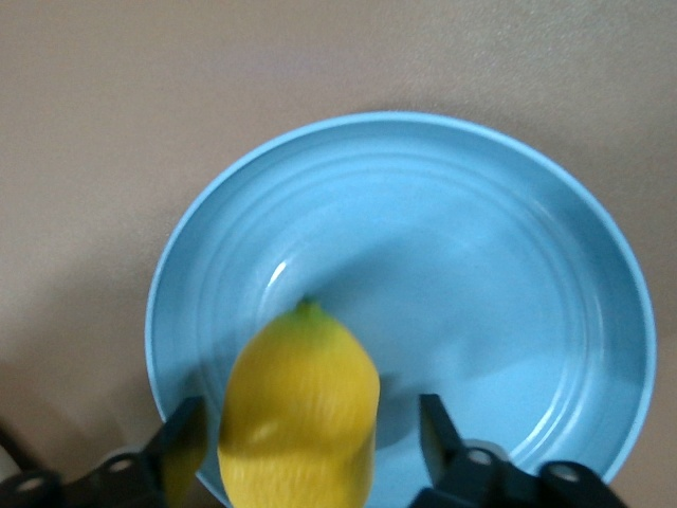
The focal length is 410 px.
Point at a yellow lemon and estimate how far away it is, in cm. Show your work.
Pixel: (300, 407)
Opposite edges: (224, 400), (377, 412)
Apparent size = √((377 - 224)² + (412 - 400)²) = 153 px
True size ≈ 5.4 cm
Distance = focal length × true size / apparent size = 410 × 5.4 / 153 = 14.5 cm
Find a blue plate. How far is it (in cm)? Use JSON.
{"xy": [476, 287], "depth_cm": 16.8}
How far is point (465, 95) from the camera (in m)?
0.16
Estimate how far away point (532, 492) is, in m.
0.10
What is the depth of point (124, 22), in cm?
17.0
